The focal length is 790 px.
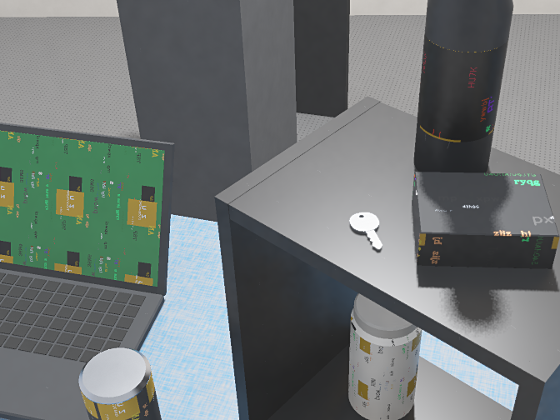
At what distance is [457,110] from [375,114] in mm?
134

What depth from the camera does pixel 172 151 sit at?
3.038 feet

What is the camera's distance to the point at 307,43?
2.669 meters

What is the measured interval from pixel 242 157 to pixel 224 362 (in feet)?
3.438

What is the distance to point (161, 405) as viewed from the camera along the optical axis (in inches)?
33.32

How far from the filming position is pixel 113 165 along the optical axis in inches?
37.14

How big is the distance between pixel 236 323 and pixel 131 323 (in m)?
0.267

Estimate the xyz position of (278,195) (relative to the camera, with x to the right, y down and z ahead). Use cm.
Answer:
(-0.1, -1.1, 61.6)

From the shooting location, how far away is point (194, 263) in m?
1.020

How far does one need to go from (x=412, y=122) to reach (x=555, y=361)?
0.277 meters

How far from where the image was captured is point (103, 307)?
0.947 metres

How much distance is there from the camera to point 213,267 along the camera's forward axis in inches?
39.92

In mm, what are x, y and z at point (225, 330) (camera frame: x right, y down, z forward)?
(-64, 142, 928)

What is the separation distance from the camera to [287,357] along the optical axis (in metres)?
0.785

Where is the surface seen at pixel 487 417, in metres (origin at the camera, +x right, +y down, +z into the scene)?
(0.212, 0.212, 0.801)

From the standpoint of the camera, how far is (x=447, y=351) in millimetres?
890

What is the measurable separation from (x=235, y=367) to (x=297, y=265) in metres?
0.115

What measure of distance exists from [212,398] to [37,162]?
364 mm
